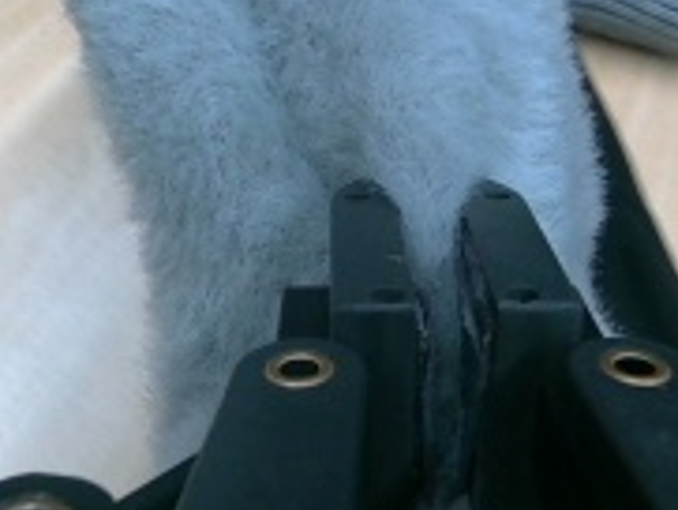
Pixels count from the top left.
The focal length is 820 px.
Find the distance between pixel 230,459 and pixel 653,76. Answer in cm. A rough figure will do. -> 26
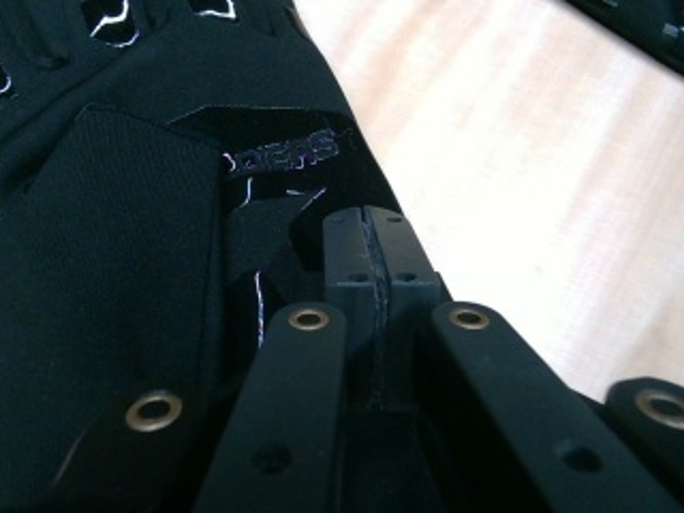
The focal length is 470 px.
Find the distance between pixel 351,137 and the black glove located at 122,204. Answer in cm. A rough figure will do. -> 5
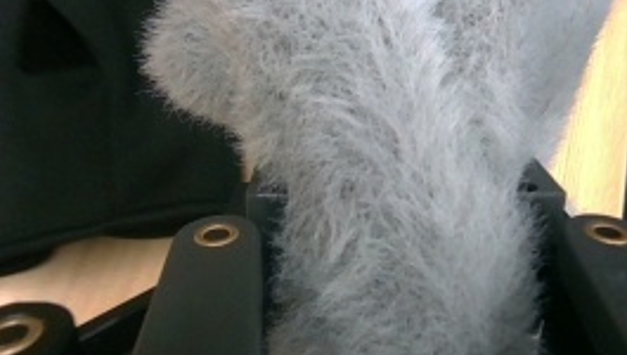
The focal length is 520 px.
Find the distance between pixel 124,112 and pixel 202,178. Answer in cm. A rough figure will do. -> 3
